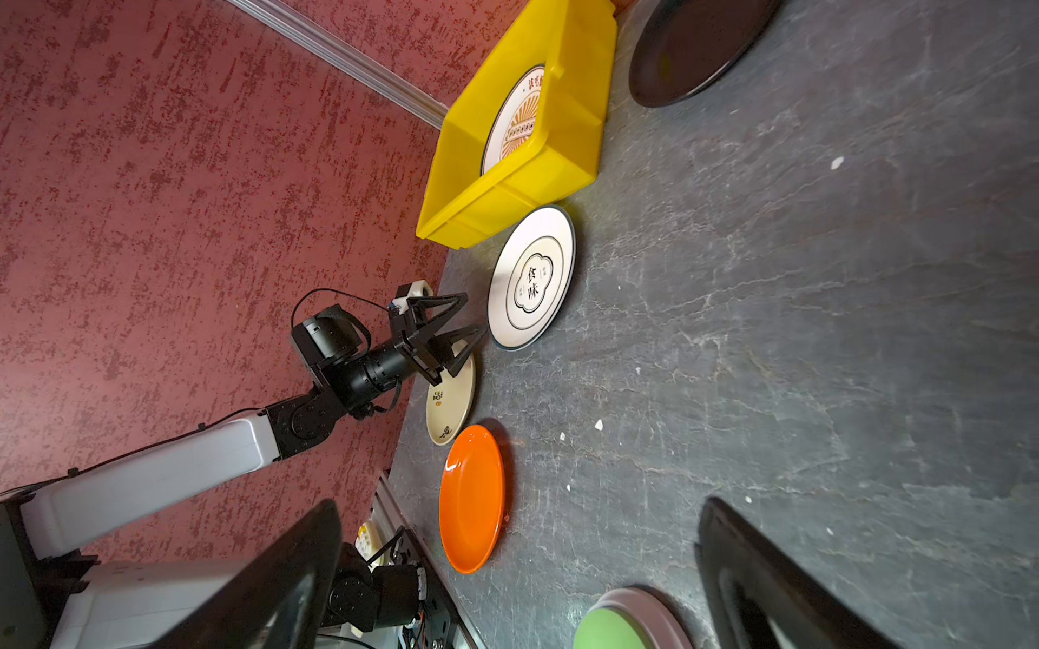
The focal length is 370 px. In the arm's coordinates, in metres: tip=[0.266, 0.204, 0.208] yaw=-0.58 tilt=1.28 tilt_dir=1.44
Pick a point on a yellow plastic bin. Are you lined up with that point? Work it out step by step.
Yellow plastic bin: pixel (560, 34)
Going straight down, the gripper lands at: (817, 542)
Offset right in the image ≈ -0.022 m
Offset up in the image ≈ 0.428 m
Image right, in the arm's axes = (cos(yaw), sin(yaw)) = (cos(-0.58), sin(-0.58)) = (0.836, -0.548)
Image up, in the arm's axes = (-sin(yaw), cos(yaw)) = (0.548, 0.836)
Move = offset right × image right + offset up × image up = -0.022 × (0.836, -0.548) + 0.428 × (0.548, 0.836) = (0.216, 0.370) m
Goal = tip + move = (0.266, 0.204) + (0.216, 0.370) = (0.482, 0.574) m
Distance to move = √(0.216² + 0.370²) = 0.428 m
Lined up (within 0.02 m)? 0.428 ≥ 0.02, so no
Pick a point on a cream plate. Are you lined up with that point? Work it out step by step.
Cream plate: pixel (536, 260)
Going straight down, the gripper lands at: (817, 542)
Offset right in the image ≈ -0.192 m
Offset up in the image ≈ 0.306 m
Image right, in the arm's axes = (cos(yaw), sin(yaw)) = (cos(-0.58), sin(-0.58)) = (0.836, -0.548)
Image up, in the arm's axes = (-sin(yaw), cos(yaw)) = (0.548, 0.836)
Move = offset right × image right + offset up × image up = -0.192 × (0.836, -0.548) + 0.306 × (0.548, 0.836) = (0.007, 0.361) m
Goal = tip + move = (0.266, 0.204) + (0.007, 0.361) = (0.273, 0.565) m
Distance to move = √(0.007² + 0.361²) = 0.361 m
Lined up (within 0.02 m)? 0.361 ≥ 0.02, so no
